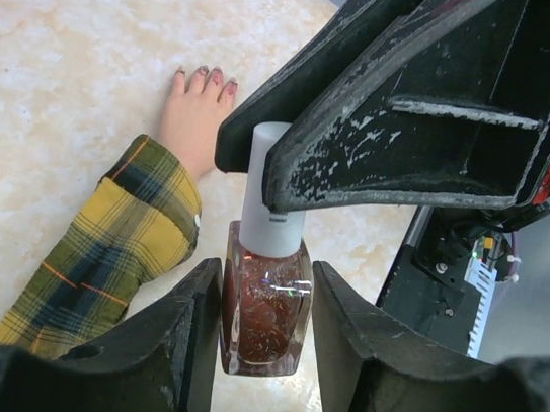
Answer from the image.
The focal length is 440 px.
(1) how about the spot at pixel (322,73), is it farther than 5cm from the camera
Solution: yep
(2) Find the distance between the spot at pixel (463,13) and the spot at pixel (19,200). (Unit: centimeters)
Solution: The distance is about 39.9cm.
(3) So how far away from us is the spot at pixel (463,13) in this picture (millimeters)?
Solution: 95mm, roughly.
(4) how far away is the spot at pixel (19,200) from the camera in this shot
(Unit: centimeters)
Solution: Approximately 38.6cm.
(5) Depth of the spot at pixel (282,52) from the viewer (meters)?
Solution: Roughly 0.619m.
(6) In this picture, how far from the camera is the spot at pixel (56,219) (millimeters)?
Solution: The spot at pixel (56,219) sits about 391mm away.
